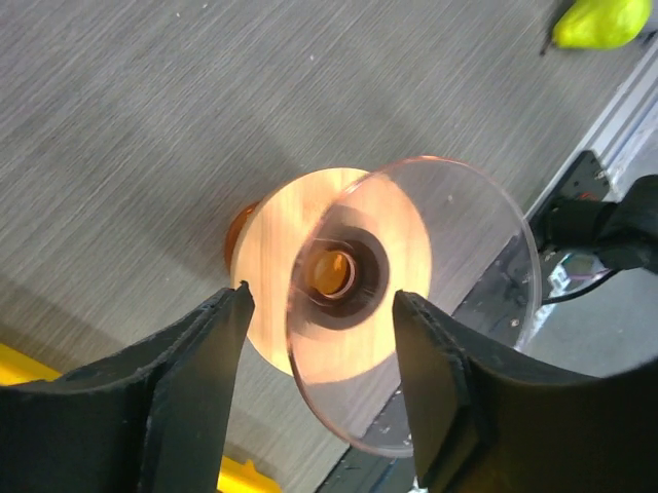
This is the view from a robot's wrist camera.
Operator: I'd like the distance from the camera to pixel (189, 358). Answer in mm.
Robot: 86 mm
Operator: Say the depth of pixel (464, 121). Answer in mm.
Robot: 417 mm
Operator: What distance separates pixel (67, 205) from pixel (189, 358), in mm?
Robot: 258 mm
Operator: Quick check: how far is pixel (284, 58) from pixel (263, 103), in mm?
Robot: 42 mm
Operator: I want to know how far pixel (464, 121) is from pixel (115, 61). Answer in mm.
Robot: 321 mm
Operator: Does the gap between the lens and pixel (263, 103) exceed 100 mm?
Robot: Yes
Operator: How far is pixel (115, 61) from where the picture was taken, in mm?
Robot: 284 mm
